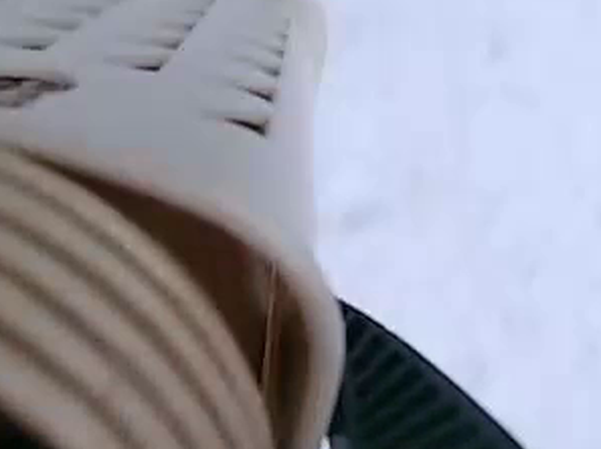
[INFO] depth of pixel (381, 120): 23 centimetres
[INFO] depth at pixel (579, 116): 23 centimetres
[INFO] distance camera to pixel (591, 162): 23 centimetres
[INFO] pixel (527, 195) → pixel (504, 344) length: 4 centimetres
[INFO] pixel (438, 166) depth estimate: 23 centimetres
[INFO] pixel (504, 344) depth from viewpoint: 24 centimetres
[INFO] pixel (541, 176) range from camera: 23 centimetres
